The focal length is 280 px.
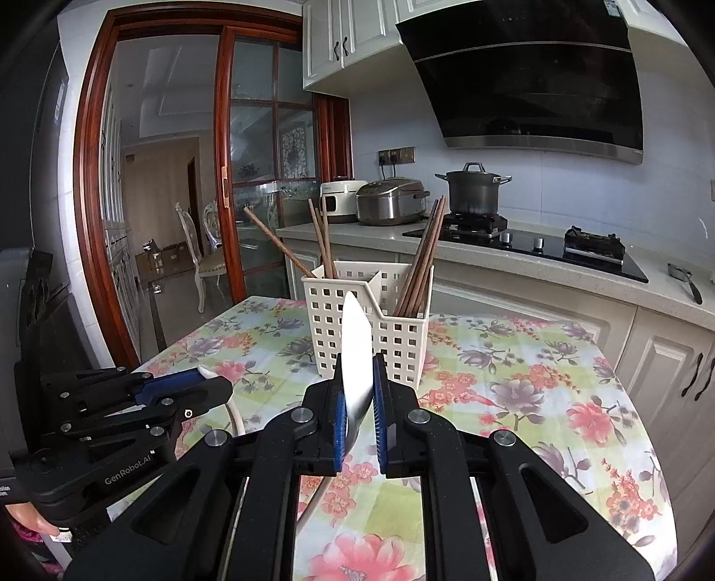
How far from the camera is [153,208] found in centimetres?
402.4

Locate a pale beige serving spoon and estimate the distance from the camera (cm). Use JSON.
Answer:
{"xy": [358, 340], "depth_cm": 10.4}

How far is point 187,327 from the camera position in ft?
7.106

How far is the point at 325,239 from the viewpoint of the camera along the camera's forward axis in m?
0.382

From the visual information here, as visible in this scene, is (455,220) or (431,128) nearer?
(455,220)

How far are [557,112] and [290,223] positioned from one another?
5.021ft

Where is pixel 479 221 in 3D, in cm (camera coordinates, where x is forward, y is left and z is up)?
(85.7, -41.1, 25.1)

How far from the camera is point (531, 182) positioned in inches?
37.32

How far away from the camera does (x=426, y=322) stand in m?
0.295

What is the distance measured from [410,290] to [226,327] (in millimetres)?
400

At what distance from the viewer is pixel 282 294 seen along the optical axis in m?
1.716

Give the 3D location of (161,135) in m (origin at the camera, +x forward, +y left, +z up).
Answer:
(3.163, 3.355, 2.709)

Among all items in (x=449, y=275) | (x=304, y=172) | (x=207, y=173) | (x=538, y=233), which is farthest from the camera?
(x=207, y=173)

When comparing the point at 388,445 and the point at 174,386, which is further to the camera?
the point at 174,386

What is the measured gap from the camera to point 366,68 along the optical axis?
1.019 metres

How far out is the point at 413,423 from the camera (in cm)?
7.4

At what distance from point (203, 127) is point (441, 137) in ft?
14.910

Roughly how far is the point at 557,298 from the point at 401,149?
1.179 metres
